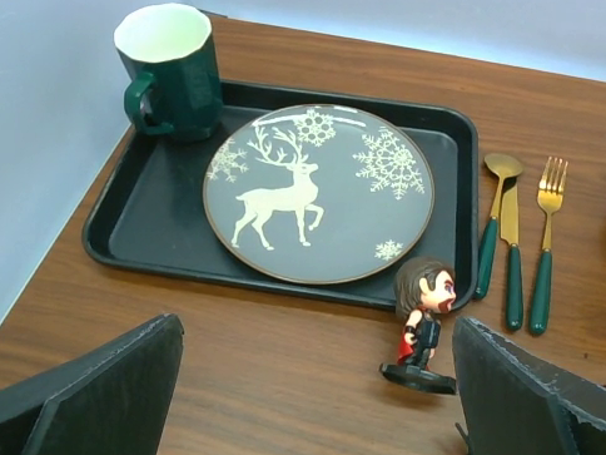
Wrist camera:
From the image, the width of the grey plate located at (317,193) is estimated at 211 mm.
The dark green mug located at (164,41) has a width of 77 mm.
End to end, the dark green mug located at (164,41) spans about 123 mm.
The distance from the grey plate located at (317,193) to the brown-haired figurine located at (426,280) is 158 mm.
